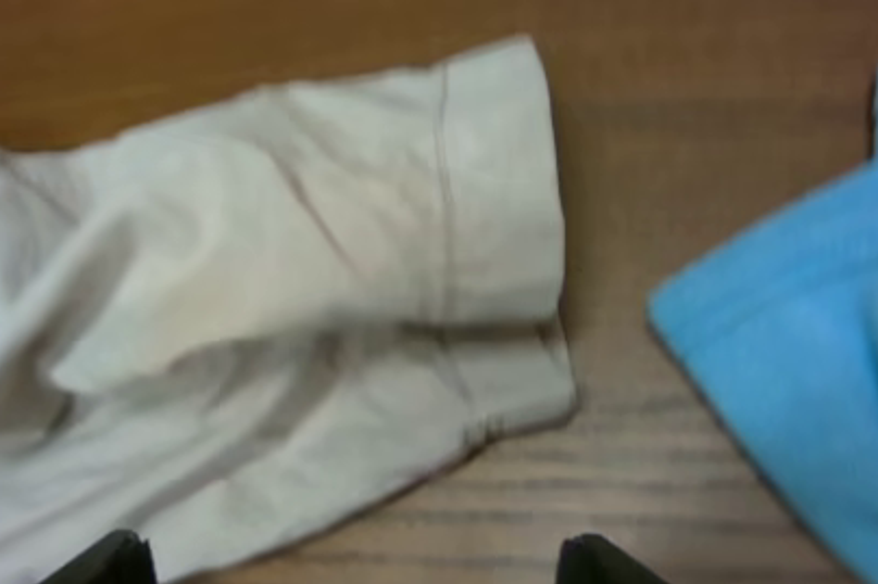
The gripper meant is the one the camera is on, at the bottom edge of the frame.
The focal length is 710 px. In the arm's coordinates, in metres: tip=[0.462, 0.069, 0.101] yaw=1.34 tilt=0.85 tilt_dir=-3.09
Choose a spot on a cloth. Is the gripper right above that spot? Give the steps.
Cloth: at (172, 333)
Where the gripper would land: (472, 579)
Gap right in the picture ≈ -0.077 m
Gap up in the picture ≈ 0.066 m
Picture right, in the arm's axes = (cos(yaw), sin(yaw)) = (cos(1.34), sin(1.34)) = (0.229, 0.973)
Picture up, in the arm's axes = (-sin(yaw), cos(yaw)) = (-0.973, 0.229)
Move = gap right * picture right + gap up * picture up = -0.077 * (0.229, 0.973) + 0.066 * (-0.973, 0.229) = (-0.082, -0.060) m
Goal = tip + move = (0.462, 0.069) + (-0.082, -0.060) = (0.380, 0.009) m
Distance to move = sqrt((-0.082)^2 + (-0.060)^2) = 0.102 m
Lined up (within 0.02 m)? 0.102 >= 0.02, so no
